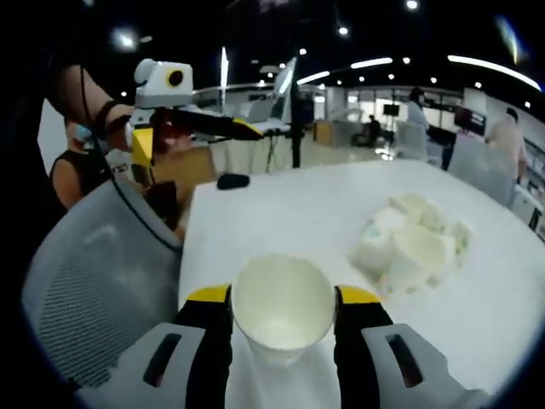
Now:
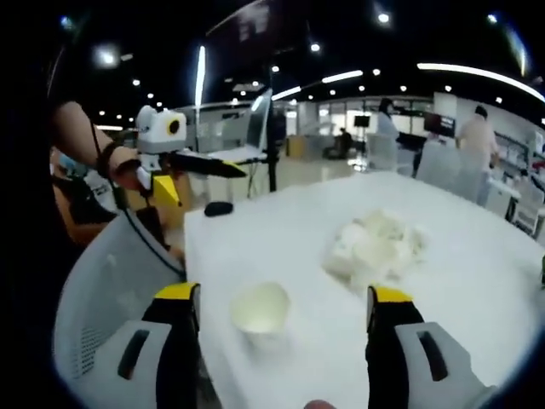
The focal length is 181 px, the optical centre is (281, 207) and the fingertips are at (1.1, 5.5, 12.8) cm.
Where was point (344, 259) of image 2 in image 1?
[377, 249]
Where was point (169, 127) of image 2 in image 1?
[170, 78]
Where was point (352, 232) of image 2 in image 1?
[389, 217]
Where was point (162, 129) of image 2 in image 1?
[160, 81]
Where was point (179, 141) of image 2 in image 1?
[182, 96]
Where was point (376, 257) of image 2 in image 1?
[421, 251]
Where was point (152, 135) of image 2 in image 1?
[149, 87]
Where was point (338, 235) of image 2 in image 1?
[371, 219]
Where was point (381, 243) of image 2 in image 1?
[424, 232]
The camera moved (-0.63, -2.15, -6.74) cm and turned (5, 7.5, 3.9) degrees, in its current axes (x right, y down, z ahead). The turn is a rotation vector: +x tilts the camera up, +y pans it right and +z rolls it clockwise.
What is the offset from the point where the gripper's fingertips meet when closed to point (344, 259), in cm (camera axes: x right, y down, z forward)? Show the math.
In image 1: (377, 249)
Lens distortion: too large to triangulate
Estimated depth ≈ 27.7 cm
Right of the camera ≈ 10.4 cm
Down from the camera ≈ 8.6 cm
From the fingertips = (right, down, depth) − fingertips = (10.4, 8.6, 27.7) − (1.1, 5.5, 12.8) = (9.3, 3.1, 14.9) cm
If I closed now, would that point be between the fingertips? no
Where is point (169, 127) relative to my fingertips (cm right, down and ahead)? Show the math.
In image 1: (170, 78)
Lens distortion: too large to triangulate
Estimated depth ≈ 21.0 cm
Right of the camera ≈ -16.4 cm
Down from the camera ≈ -11.7 cm
From the fingertips = (right, down, depth) − fingertips = (-16.4, -11.7, 21.0) − (1.1, 5.5, 12.8) = (-17.5, -17.2, 8.2) cm
If I closed now, would that point be between the fingertips? no
